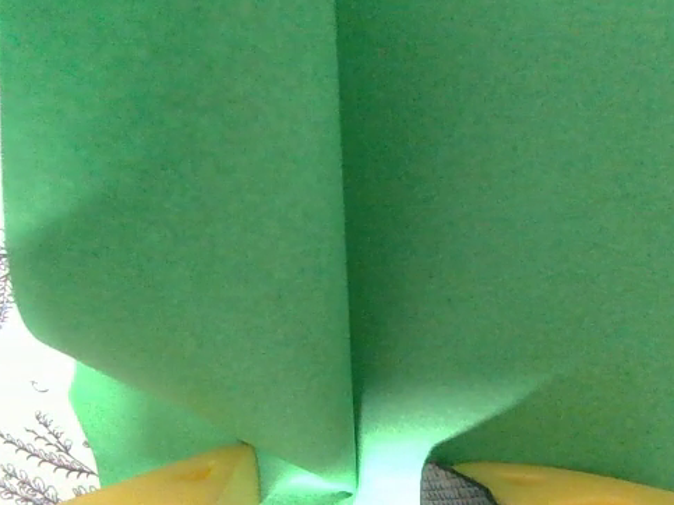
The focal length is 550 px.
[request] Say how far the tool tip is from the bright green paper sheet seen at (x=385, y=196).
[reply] 49 millimetres
